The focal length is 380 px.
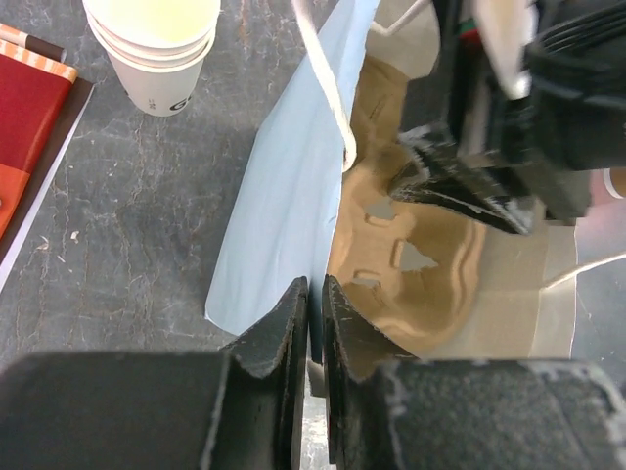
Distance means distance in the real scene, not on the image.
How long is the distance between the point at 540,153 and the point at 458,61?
3.5 cm

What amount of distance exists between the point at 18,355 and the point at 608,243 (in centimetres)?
75.7

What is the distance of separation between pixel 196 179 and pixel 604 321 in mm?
605

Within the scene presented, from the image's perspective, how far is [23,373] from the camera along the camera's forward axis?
3.3 cm

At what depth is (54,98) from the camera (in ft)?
1.12

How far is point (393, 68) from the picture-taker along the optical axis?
10.80 inches

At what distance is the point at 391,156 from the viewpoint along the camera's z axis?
0.26 meters

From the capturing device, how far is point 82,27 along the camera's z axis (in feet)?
1.20

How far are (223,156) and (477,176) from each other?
320 mm

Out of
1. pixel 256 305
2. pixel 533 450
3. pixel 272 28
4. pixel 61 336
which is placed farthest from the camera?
pixel 272 28

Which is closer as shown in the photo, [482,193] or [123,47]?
[482,193]

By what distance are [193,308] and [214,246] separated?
64mm

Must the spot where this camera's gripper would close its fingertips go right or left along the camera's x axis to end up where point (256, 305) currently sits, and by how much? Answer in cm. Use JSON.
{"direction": "left", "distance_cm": 3.3}

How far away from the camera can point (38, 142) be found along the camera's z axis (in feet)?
1.10

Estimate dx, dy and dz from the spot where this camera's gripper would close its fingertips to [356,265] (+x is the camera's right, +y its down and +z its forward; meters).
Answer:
(0.027, 0.001, 0.104)

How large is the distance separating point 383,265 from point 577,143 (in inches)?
5.89

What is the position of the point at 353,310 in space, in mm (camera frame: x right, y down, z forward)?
(10, 21, 107)

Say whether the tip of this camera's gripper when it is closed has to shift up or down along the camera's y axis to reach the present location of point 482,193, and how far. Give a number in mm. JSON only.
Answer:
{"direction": "up", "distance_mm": 34}

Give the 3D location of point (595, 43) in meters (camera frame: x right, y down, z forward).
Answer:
(0.076, -0.053, 0.104)

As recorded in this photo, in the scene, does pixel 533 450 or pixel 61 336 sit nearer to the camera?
pixel 533 450

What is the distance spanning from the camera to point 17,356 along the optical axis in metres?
0.32

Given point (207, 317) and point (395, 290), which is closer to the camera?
point (395, 290)

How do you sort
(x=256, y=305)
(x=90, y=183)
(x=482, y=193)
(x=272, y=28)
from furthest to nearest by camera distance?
(x=272, y=28)
(x=90, y=183)
(x=256, y=305)
(x=482, y=193)

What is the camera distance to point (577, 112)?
0.11 m

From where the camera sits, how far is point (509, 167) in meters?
0.13

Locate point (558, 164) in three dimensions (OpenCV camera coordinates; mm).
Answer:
(76, -23, 119)

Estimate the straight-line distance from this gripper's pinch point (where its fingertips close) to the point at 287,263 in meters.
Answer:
0.03
